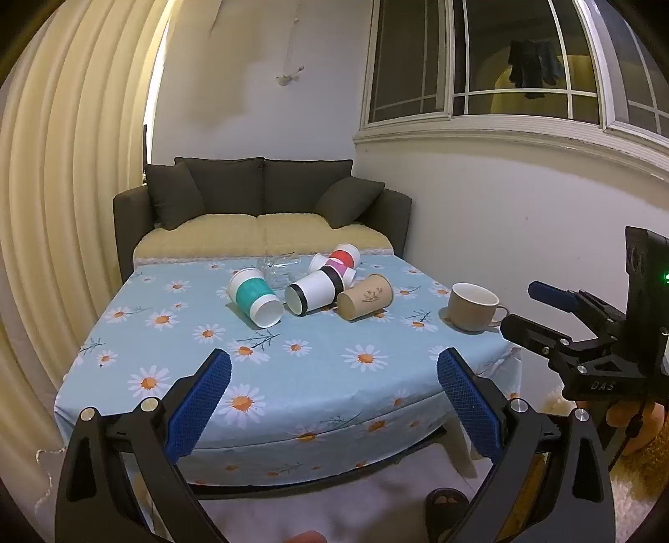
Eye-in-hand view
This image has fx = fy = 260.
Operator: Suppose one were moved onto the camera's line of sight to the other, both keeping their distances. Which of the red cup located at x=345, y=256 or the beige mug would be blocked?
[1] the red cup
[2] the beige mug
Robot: [1]
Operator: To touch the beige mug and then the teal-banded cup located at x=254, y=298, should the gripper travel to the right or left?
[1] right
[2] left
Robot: [2]
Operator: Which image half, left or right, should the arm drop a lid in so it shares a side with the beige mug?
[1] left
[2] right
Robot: [2]
